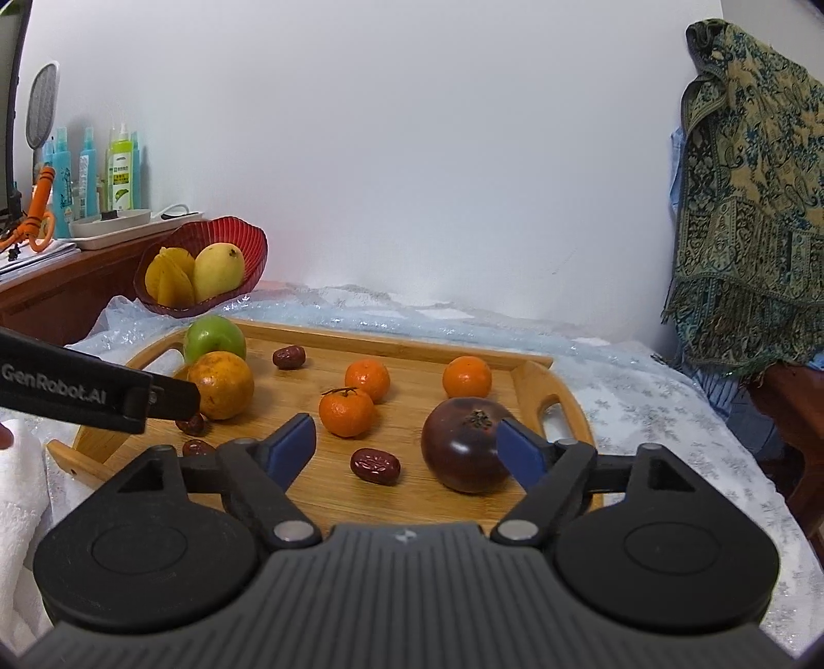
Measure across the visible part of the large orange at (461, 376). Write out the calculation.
Real span ≈ 4.0 cm
Endpoints: (442, 376), (491, 376)
Apparent span = 491 - 442 = 49 px
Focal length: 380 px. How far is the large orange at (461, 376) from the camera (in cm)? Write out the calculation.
Depth = focal length · real span / apparent span = 380 · 4.0 / 49 = 31.0 cm
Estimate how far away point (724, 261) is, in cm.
43.2
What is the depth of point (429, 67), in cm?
54.4
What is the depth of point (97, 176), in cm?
52.3
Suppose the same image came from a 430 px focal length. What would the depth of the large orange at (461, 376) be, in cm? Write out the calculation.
Depth = focal length · real span / apparent span = 430 · 4.0 / 49 = 35.1 cm
